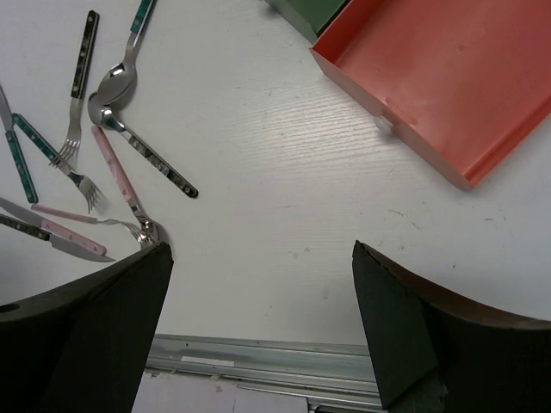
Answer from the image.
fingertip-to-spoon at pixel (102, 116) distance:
39.6 centimetres
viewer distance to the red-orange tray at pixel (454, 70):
32.0 centimetres
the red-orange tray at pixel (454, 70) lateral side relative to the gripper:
Right
